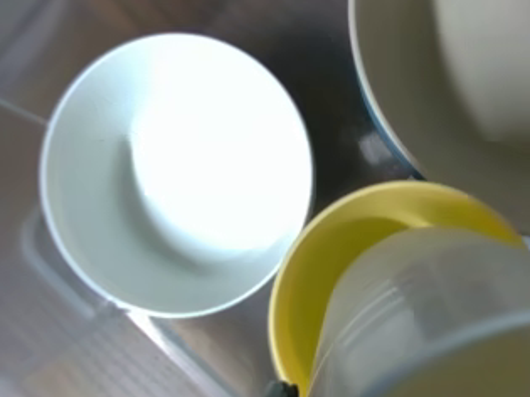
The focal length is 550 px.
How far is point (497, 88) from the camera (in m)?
0.255
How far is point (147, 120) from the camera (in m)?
0.272
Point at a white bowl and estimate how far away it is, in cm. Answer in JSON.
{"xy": [177, 167], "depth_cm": 27.8}
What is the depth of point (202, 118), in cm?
26.6
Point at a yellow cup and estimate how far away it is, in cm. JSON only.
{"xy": [386, 209], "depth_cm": 16.7}
